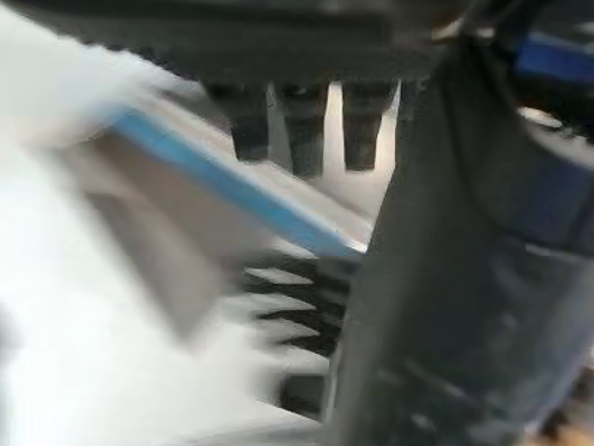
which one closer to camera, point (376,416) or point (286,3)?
Point (286,3)

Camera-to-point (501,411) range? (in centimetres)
Around 6.9 cm

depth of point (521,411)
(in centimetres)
Around 6.9 cm

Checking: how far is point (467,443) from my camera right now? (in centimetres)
Around 7.5 cm

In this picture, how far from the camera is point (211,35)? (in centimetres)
Around 6.3 cm

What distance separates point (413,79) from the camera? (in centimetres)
Around 7.2 cm

